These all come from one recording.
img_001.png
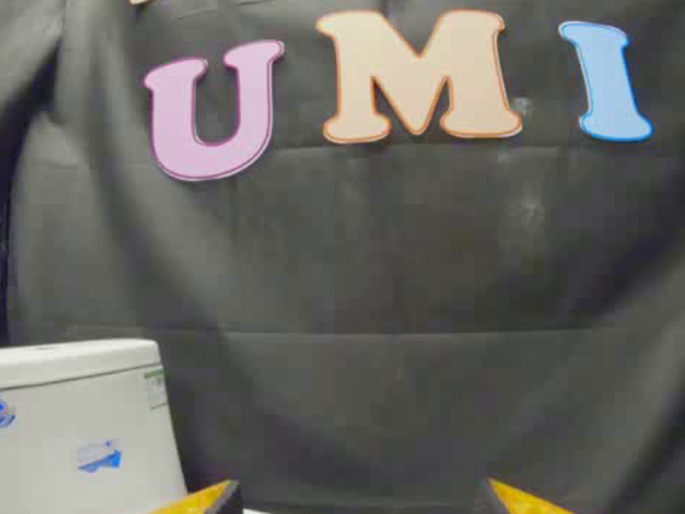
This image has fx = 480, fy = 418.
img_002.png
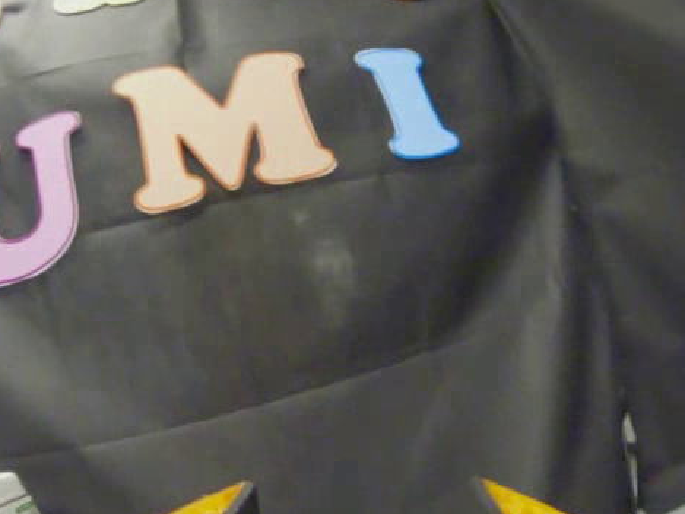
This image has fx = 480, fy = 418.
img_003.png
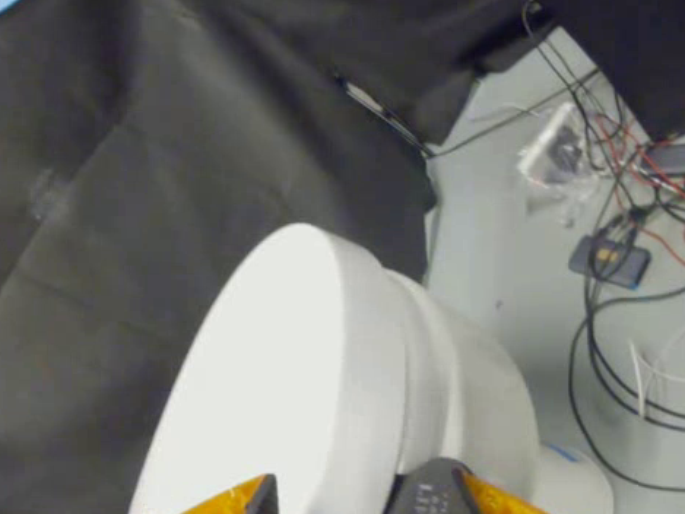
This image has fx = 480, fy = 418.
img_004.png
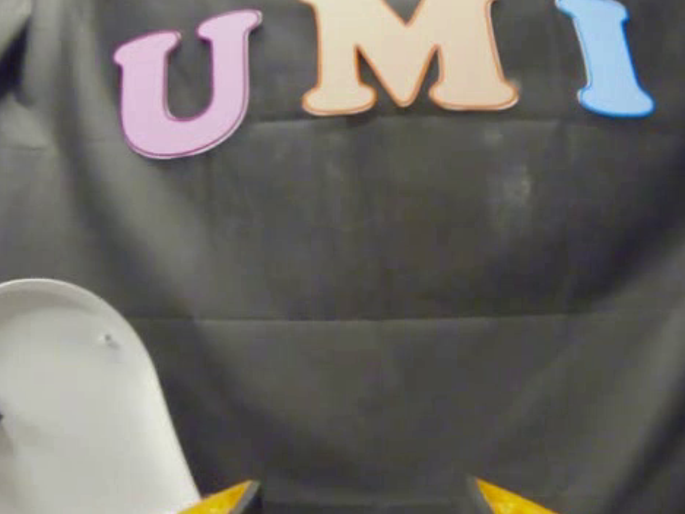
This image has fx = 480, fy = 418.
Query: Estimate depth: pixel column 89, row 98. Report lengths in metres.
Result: ~0.769 m
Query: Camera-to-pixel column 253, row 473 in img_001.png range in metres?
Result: ~0.785 m
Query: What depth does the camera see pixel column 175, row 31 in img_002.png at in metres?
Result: ~0.757 m
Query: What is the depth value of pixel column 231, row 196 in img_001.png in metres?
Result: ~0.814 m
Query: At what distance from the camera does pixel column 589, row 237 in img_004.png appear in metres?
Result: ~0.682 m
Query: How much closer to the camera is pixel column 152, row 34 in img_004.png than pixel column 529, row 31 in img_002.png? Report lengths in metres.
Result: 0.239 m
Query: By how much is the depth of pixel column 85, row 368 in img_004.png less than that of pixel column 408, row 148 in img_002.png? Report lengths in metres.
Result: 0.292 m
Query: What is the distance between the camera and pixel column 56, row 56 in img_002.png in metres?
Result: ~0.683 m
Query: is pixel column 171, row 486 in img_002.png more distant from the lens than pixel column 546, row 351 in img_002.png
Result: no
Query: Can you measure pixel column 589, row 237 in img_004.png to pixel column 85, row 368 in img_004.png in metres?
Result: ~0.759 m
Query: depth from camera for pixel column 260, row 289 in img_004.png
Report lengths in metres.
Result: ~0.735 m
